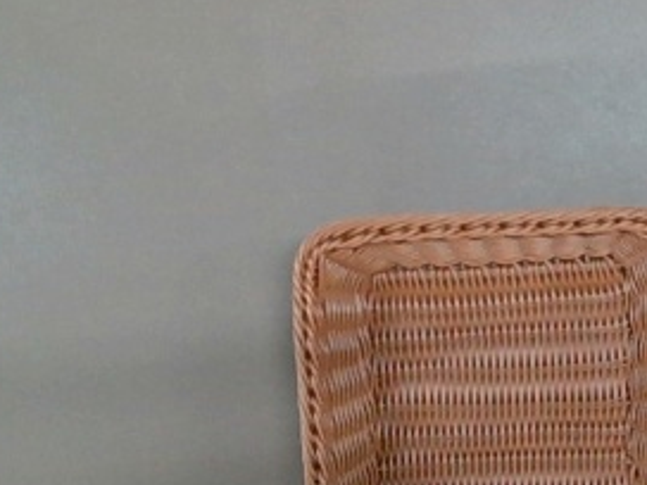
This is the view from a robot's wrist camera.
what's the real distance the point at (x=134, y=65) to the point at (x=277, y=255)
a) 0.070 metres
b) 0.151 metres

b)

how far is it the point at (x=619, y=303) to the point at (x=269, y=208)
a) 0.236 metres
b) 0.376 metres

a)

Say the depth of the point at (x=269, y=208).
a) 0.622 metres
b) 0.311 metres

a)

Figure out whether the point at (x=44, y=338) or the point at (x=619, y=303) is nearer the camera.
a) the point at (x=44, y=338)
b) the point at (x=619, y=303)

b)

